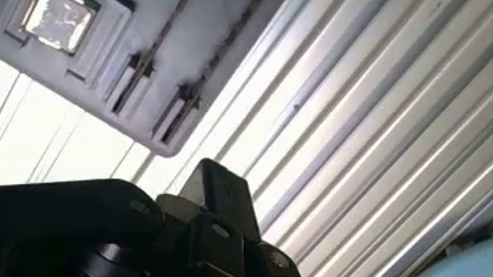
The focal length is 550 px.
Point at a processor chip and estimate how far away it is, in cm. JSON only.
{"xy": [60, 17], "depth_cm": 32.4}
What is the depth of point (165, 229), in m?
0.116
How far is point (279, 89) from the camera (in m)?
0.360
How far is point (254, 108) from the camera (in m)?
0.367
